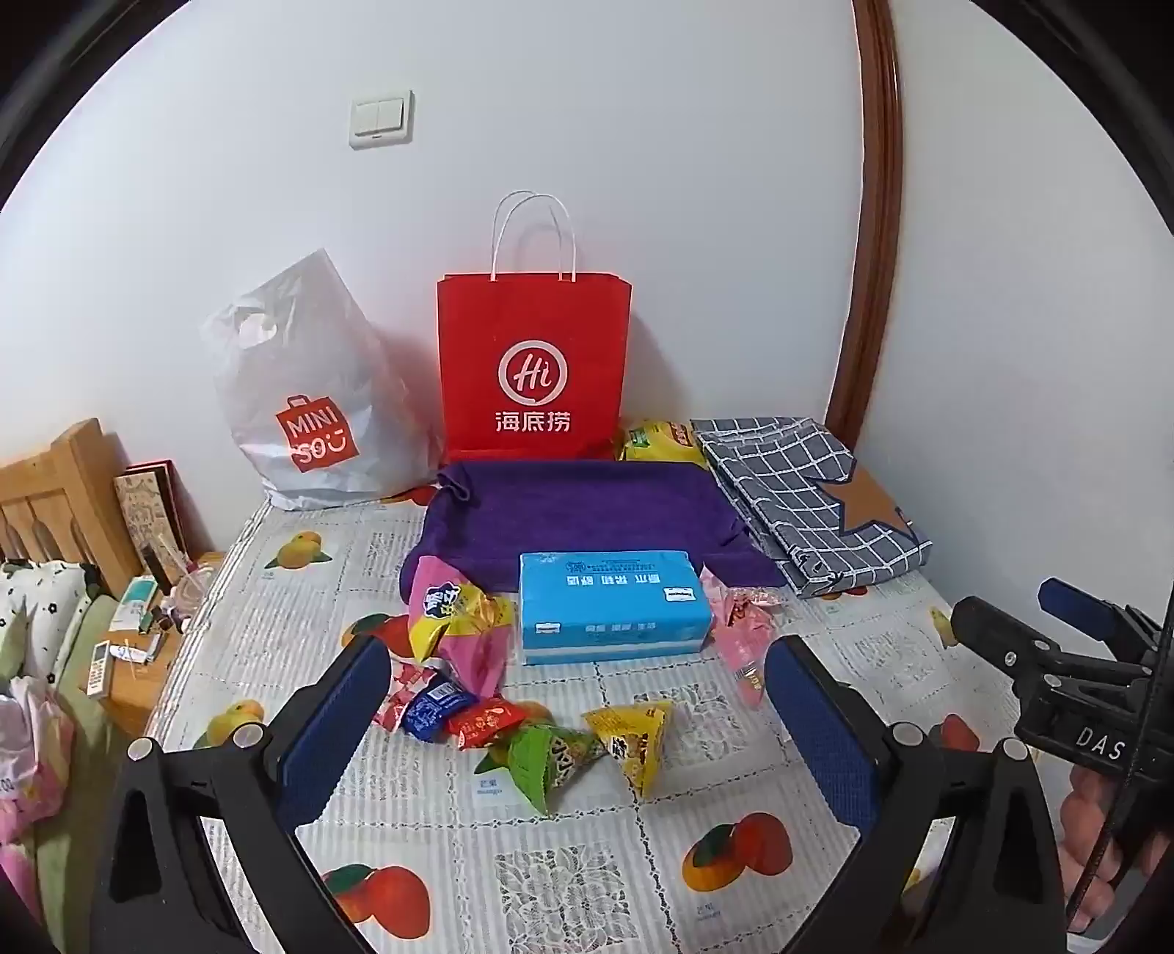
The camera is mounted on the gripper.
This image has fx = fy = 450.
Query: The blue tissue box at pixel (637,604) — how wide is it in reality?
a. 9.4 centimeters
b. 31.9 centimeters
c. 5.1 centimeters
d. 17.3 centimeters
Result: a
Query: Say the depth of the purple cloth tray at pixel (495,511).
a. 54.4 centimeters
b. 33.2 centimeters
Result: a
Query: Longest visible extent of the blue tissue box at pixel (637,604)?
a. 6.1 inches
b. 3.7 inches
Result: a
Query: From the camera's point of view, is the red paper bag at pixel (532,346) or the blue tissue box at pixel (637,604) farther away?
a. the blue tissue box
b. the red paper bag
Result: b
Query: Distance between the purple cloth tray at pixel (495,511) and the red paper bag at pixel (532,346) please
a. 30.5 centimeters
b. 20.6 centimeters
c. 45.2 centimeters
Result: b
